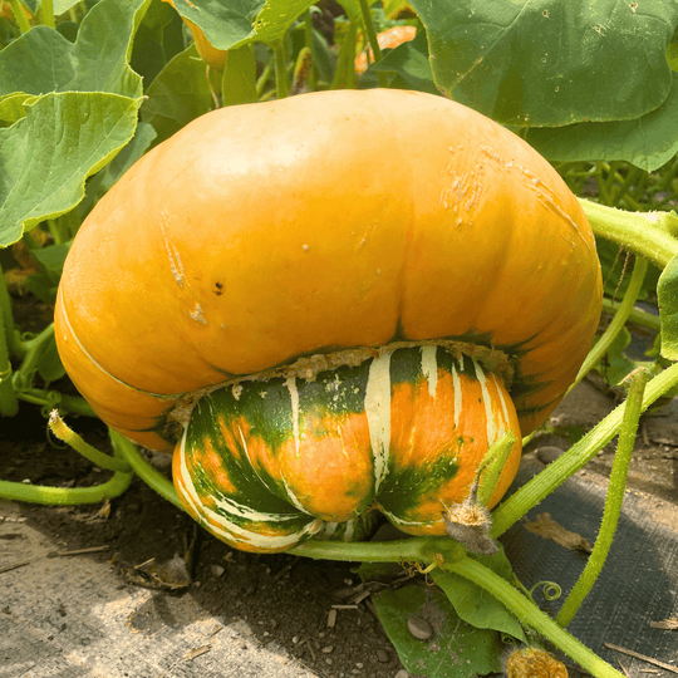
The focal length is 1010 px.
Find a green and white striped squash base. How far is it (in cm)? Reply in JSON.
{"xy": [342, 447], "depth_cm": 47.1}
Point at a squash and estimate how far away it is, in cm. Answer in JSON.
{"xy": [330, 308], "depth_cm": 45.4}
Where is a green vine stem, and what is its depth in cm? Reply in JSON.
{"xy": [609, 499], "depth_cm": 49.0}
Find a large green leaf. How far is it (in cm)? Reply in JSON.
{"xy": [445, 639], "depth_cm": 52.5}
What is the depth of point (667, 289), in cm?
50.3
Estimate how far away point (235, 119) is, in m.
0.469
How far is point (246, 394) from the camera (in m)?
0.496
